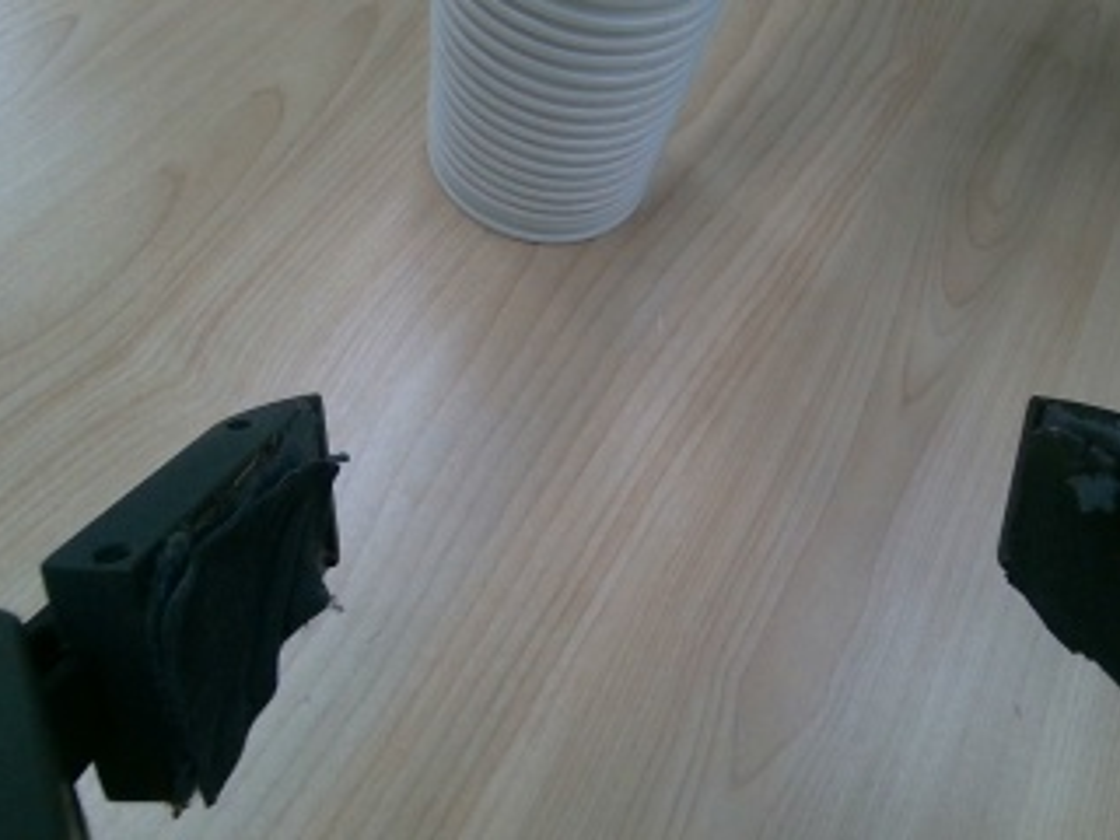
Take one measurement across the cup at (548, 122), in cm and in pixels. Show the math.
True size ≈ 7.0 cm
Endpoints: (428, 122), (673, 122)
Size in pixels = 673 - 428 = 245 px
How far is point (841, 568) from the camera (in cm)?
21.5
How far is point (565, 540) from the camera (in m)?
0.203
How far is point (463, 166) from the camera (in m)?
0.220
